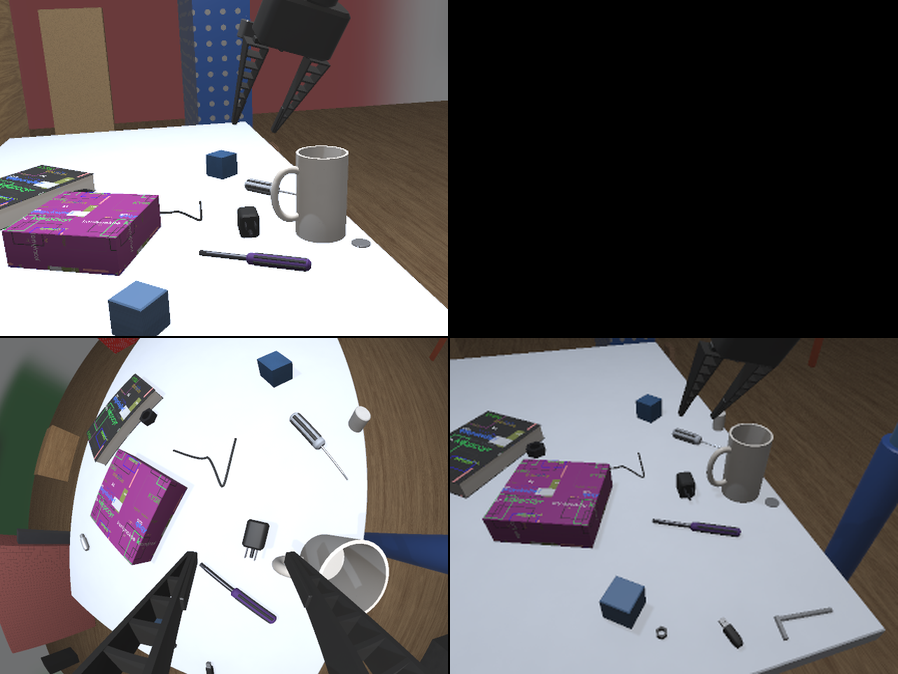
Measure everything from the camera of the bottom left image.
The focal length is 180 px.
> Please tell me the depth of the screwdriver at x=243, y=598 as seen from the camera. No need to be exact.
about 23 centimeters
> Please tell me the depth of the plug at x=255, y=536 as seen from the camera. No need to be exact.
about 21 centimeters
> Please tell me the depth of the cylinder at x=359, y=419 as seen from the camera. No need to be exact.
about 18 centimeters
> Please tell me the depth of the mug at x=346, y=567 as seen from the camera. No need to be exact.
about 19 centimeters
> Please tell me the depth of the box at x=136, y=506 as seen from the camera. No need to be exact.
about 25 centimeters
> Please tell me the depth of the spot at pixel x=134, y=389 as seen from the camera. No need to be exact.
about 33 centimeters
